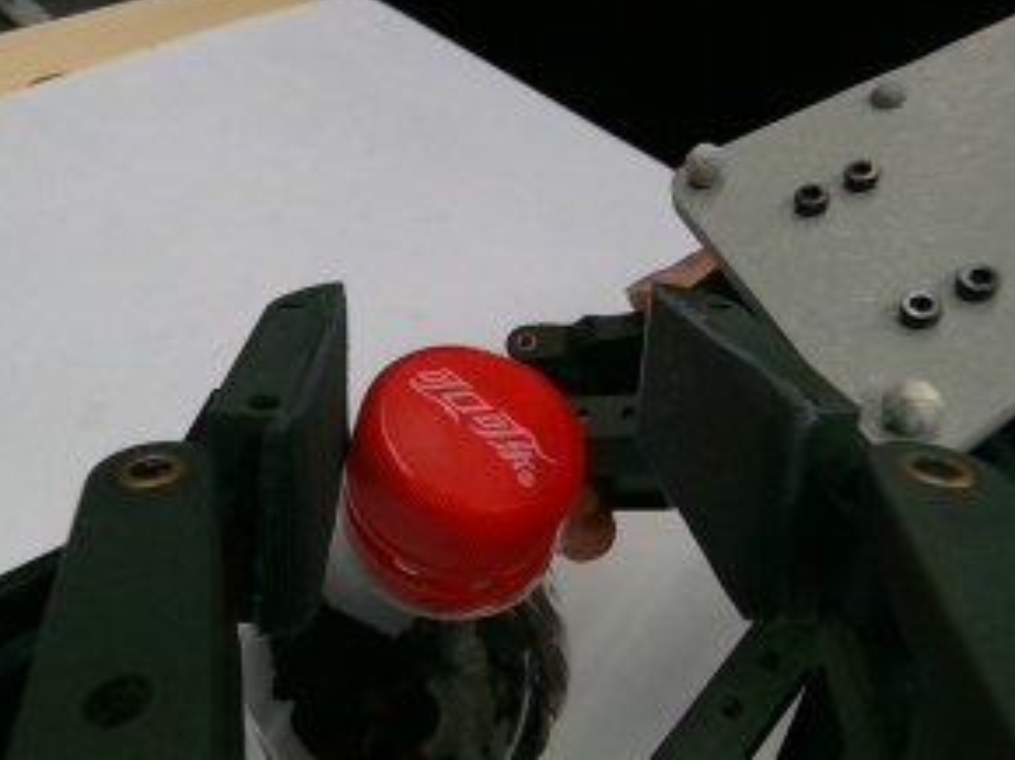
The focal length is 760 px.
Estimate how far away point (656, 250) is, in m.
0.460
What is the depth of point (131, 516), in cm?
6.5
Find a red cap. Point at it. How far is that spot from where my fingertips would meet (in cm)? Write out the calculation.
Where the fingertips would meet: at (509, 390), depth: about 11.4 cm
Red cap: at (474, 555), depth: about 9.3 cm
Ahead = object depth - fingertip depth = 9.3 - 11.4 = -2.1 cm
Right of the fingertips: about -0.6 cm
Down from the fingertips: about 1.9 cm
Distance = sqrt(ahead^2 + right^2 + down^2) = sqrt((-2.1)^2 + (-0.6)^2 + 1.9^2) = 2.9 cm
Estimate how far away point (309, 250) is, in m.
0.398
